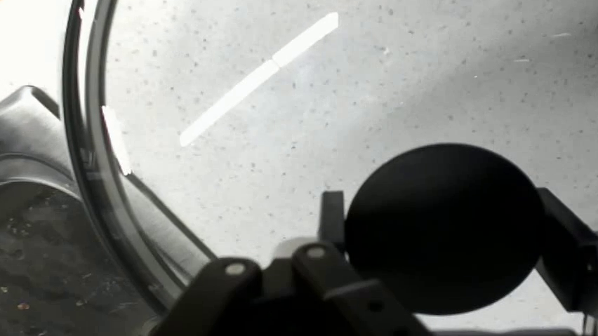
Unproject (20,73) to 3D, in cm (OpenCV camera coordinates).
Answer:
(-17.2, -5.9, 33.3)

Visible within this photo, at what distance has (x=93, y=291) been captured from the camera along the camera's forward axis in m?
0.602

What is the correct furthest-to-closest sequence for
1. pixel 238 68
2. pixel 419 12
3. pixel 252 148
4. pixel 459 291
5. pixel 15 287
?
1. pixel 15 287
2. pixel 252 148
3. pixel 238 68
4. pixel 419 12
5. pixel 459 291

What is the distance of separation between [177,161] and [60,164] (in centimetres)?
8.0

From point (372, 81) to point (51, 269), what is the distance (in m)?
0.451

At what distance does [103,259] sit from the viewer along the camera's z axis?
577mm

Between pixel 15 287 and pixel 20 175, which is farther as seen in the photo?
pixel 15 287

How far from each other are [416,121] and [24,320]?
0.542 m

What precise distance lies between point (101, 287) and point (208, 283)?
0.536 metres

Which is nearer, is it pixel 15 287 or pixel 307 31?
pixel 307 31

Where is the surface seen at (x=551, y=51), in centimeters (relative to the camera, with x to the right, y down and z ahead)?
(15.0, -6.9, 29.2)

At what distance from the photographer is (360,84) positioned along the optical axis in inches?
12.35

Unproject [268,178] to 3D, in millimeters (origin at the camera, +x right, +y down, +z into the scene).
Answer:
(-20, 7, 354)

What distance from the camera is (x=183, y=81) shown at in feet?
1.065

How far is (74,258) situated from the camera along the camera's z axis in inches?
22.76

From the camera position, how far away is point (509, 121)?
31.5 centimetres

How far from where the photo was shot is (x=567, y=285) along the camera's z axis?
0.131m

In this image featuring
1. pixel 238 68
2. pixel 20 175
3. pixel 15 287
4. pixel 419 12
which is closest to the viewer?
pixel 419 12

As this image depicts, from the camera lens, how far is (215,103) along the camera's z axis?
1.083 feet

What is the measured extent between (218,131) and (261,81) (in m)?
0.046

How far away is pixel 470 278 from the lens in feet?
0.479

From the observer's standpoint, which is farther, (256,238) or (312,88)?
(256,238)

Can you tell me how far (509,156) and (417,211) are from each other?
213 millimetres
